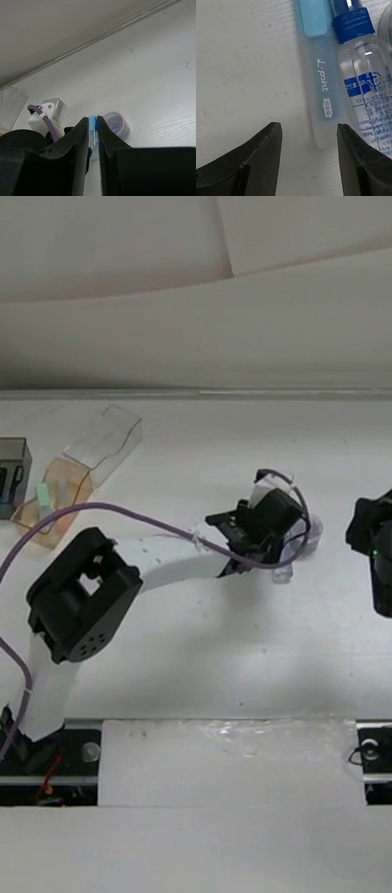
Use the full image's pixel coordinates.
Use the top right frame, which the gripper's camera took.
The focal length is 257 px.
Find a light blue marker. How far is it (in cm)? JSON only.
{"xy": [316, 50], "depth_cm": 16.1}
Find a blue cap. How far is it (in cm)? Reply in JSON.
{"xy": [354, 24], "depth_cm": 15.0}
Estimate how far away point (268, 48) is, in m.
0.173
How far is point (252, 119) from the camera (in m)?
0.179
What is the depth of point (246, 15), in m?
0.170
